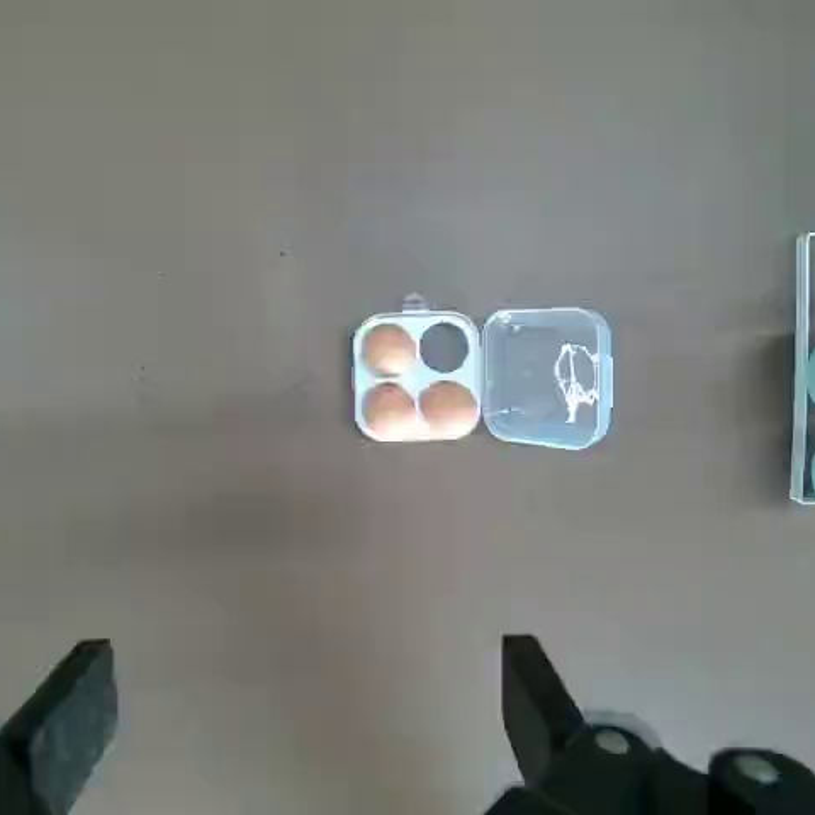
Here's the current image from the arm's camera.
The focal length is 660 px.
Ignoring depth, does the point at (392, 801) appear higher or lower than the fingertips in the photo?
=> The point at (392, 801) is lower in the photo.
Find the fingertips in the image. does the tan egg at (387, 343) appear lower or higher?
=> In the image, the tan egg at (387, 343) appears higher than the fingertips.
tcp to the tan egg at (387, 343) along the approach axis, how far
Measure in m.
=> Looks like 0.382 metres.
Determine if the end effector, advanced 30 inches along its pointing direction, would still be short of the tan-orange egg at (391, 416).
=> No.
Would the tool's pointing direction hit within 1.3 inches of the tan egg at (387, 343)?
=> No.
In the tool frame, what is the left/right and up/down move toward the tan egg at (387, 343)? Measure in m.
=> Go 0.037 metres to the right and 0.064 metres up.
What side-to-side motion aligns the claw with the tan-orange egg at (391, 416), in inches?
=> About 1.5 inches to the right, I think.
